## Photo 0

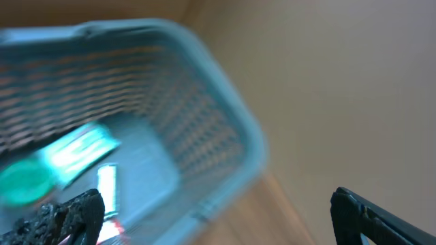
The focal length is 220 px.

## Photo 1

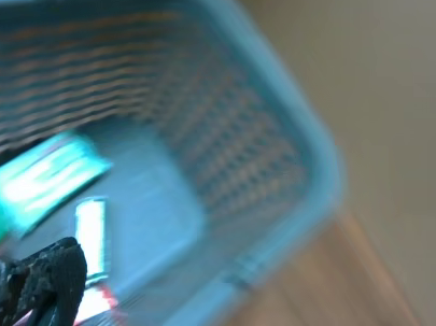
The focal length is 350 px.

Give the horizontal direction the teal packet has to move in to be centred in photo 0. right
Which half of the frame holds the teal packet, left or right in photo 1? left
